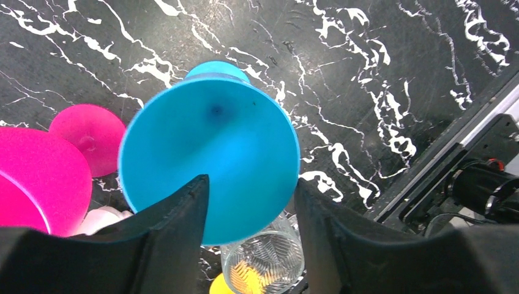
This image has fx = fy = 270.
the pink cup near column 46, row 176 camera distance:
0.125 metres
